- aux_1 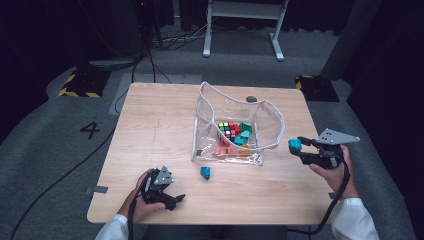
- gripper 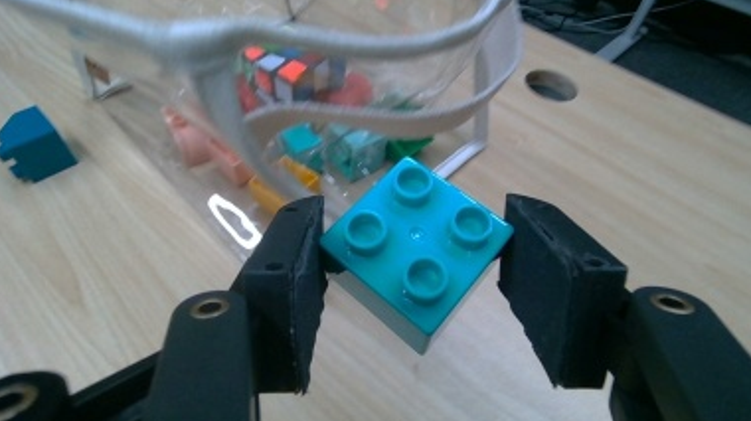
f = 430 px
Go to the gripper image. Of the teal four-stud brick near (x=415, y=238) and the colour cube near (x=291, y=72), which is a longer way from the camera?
the colour cube
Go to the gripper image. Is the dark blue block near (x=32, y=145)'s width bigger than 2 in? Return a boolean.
false
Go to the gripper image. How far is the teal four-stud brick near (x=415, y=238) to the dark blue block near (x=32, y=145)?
about 11.2 in
